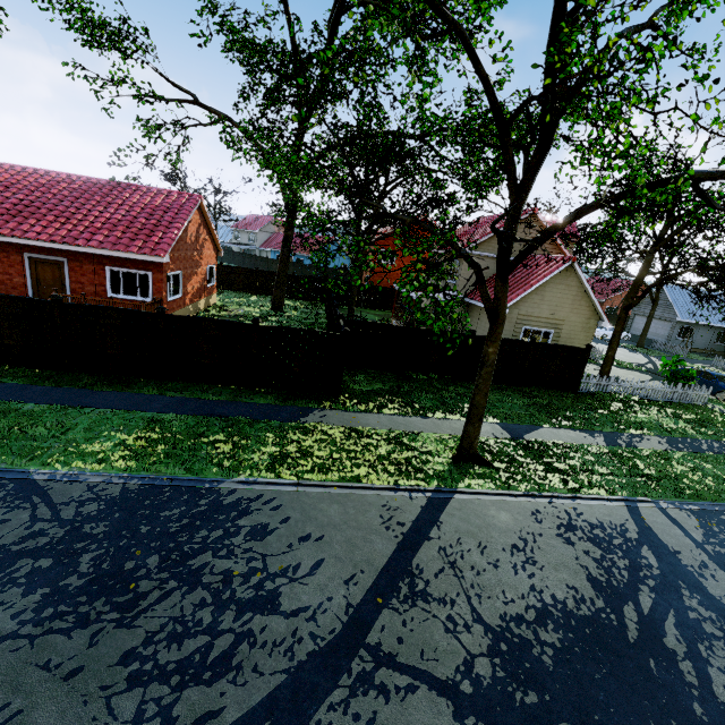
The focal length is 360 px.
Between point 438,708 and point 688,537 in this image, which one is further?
point 688,537

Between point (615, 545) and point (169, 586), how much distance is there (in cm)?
910

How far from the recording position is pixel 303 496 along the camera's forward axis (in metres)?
8.24

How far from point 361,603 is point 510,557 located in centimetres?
332

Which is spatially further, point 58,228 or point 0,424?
point 58,228

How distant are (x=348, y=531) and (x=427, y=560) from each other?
1634mm

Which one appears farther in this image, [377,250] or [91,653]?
[377,250]

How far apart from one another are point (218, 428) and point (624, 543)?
10543 millimetres

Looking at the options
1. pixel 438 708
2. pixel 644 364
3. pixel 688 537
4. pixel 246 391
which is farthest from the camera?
pixel 644 364

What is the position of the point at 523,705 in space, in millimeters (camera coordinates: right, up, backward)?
(2159, -4583, -4848)

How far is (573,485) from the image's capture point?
10.2m

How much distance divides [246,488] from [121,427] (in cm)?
418

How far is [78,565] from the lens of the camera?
5836 millimetres

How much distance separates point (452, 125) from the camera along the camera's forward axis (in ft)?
33.3

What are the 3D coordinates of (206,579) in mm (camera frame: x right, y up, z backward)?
(-2548, -3549, -5930)

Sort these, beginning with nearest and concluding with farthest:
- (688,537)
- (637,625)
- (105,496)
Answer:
(637,625) < (105,496) < (688,537)

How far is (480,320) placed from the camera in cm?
2361

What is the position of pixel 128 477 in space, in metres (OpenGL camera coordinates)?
(-5.18, -2.55, -8.03)

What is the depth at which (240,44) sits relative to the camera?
2256 cm

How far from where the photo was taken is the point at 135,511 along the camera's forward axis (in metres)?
7.10

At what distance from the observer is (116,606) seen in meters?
5.30

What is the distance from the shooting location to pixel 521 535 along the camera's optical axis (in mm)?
8031

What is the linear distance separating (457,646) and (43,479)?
28.2 feet
